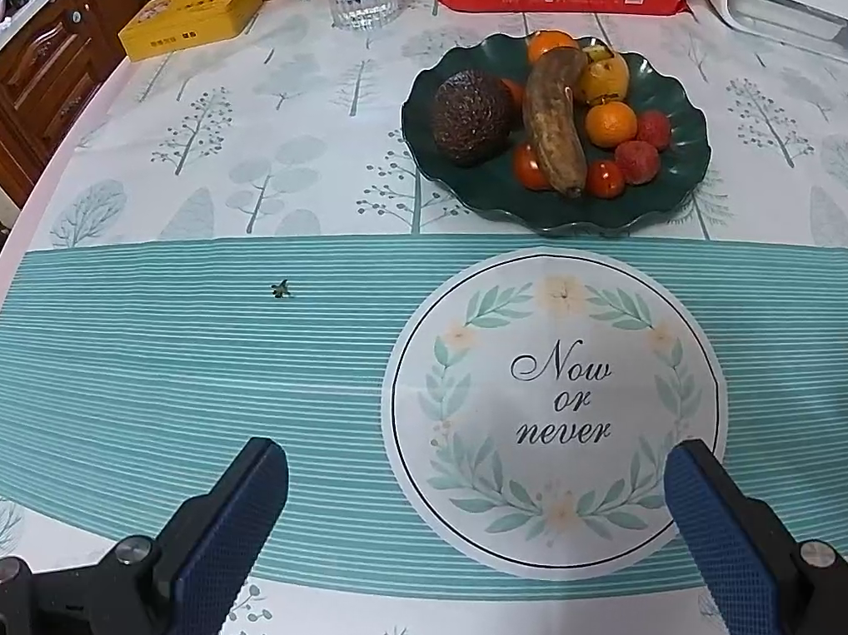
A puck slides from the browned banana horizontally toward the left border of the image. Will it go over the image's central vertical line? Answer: yes
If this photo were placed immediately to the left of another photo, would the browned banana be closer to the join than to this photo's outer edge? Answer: yes
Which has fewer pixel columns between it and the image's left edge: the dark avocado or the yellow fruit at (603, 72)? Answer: the dark avocado
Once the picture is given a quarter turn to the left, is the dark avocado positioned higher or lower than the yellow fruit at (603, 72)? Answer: lower
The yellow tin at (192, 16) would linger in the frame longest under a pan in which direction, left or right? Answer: left
